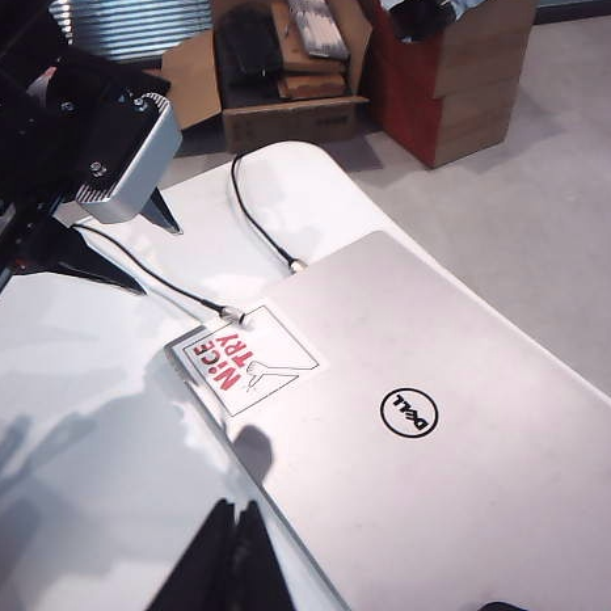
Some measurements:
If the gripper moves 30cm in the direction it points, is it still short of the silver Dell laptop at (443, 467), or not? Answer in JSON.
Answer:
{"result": false}
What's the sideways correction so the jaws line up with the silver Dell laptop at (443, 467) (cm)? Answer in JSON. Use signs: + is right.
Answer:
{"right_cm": 10.1}
